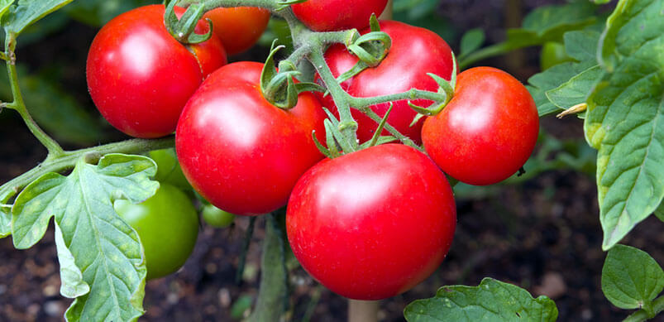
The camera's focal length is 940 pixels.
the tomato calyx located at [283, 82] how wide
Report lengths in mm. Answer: 23 millimeters
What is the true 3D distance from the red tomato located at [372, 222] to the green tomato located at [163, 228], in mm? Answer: 153 millimeters
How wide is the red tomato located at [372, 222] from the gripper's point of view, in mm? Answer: 69 millimeters
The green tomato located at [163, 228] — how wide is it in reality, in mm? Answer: 42 millimeters
